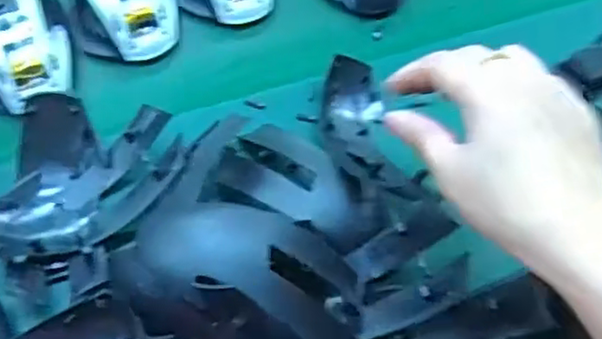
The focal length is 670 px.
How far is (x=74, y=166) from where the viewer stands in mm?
378

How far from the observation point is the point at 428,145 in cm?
31.9

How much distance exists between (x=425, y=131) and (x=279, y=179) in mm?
98

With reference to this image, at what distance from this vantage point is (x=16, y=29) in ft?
1.331

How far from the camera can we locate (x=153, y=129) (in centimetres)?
38.5

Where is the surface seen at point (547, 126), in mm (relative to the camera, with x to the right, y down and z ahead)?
(103, -18, 288)

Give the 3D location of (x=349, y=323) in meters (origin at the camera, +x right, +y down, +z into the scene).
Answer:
(0.024, 0.079, 0.351)

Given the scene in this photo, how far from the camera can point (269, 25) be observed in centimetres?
48.0

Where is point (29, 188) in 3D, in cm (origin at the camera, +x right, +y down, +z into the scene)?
(-15.6, 1.1, 37.5)

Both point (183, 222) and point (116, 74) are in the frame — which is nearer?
point (183, 222)

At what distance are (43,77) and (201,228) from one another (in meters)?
0.166

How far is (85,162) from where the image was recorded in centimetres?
38.2

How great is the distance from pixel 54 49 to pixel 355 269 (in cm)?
23.5

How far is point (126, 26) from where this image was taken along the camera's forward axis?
16.91 inches

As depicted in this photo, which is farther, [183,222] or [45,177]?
[45,177]

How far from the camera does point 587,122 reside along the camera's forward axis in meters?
0.301

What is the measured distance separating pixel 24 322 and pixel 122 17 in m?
0.200

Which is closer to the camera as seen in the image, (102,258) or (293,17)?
(102,258)

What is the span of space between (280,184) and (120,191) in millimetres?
93

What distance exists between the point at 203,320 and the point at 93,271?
69 millimetres

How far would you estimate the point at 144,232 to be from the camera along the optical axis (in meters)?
0.350

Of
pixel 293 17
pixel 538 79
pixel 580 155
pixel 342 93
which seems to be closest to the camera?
pixel 580 155

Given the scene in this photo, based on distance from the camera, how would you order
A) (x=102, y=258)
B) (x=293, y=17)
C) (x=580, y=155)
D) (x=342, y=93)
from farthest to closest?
(x=293, y=17) > (x=342, y=93) > (x=102, y=258) > (x=580, y=155)
